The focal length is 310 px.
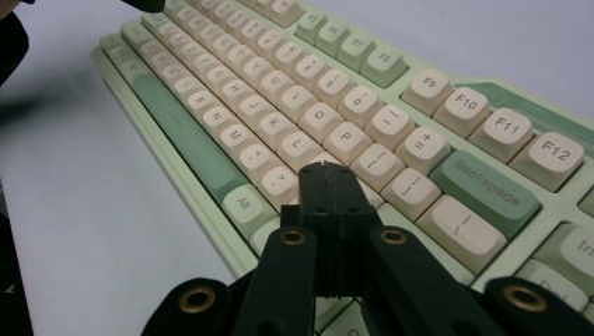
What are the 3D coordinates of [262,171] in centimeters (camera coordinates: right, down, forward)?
(-1.6, 0.2, 14.2)

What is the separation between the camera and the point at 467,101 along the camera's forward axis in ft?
0.435

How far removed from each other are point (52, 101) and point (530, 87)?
346mm

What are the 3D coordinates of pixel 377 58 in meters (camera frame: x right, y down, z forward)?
(0.042, -0.057, 0.158)

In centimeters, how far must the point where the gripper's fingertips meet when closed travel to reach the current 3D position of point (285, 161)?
3.9

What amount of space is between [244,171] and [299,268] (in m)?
0.096

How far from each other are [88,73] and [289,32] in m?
0.189

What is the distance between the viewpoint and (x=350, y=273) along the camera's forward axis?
0.072 metres

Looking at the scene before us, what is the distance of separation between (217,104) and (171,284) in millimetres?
98

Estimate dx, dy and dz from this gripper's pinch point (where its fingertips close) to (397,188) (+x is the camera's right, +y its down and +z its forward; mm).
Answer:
(32, 2, 12)

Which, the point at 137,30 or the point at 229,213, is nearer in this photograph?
the point at 229,213

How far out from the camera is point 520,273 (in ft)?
0.343

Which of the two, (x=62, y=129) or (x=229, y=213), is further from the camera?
(x=62, y=129)

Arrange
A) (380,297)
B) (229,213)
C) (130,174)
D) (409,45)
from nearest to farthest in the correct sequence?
(380,297)
(229,213)
(130,174)
(409,45)

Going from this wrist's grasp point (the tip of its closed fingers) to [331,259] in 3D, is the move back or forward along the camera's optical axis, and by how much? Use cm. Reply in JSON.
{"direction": "back", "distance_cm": 4.2}

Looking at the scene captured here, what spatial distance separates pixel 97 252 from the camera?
16.6cm

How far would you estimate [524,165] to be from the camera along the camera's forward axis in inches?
4.70

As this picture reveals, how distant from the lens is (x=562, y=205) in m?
0.114

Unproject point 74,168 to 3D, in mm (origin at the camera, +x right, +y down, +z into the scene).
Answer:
(-150, 1, 204)

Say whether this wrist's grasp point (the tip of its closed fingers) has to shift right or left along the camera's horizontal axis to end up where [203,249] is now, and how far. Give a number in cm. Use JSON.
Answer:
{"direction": "left", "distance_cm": 5.6}

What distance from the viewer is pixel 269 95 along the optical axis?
170mm

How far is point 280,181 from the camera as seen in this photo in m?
0.137

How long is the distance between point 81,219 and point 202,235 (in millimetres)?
81

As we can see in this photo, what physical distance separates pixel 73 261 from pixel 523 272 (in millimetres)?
210

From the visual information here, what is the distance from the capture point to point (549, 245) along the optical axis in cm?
10.6

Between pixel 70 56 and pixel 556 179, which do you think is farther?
pixel 70 56

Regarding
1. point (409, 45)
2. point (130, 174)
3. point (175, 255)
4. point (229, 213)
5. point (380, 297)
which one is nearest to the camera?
point (380, 297)
